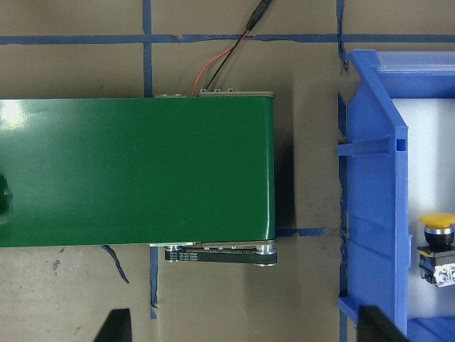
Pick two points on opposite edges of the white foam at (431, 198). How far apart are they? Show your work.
Actual size ≈ 26.2 cm
Endpoints: (431, 99), (431, 316)
Size in the image = 316 - 99 = 217 px
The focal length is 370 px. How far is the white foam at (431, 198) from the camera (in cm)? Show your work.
Distance = focal length × actual size / size in the image = 370 × 26.2 / 217 = 44.7 cm
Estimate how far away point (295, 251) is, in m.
0.468
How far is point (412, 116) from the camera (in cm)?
43.7
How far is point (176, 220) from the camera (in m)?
0.389
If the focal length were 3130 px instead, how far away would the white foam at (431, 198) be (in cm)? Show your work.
Distance = focal length × actual size / size in the image = 3130 × 26.2 / 217 = 377.9 cm
